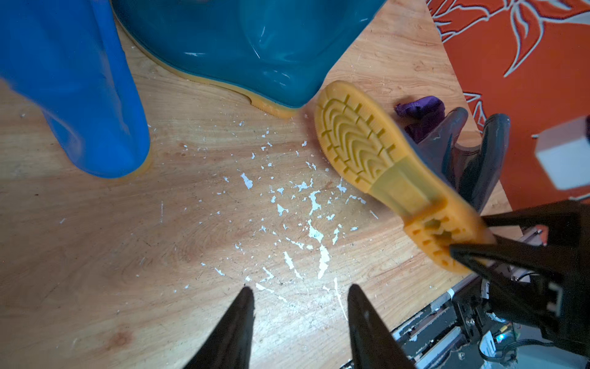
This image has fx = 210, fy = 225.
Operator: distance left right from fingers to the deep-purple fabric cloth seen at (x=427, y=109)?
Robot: 25.5 cm right
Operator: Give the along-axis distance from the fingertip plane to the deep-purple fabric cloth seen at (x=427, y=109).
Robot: about 36.0 cm
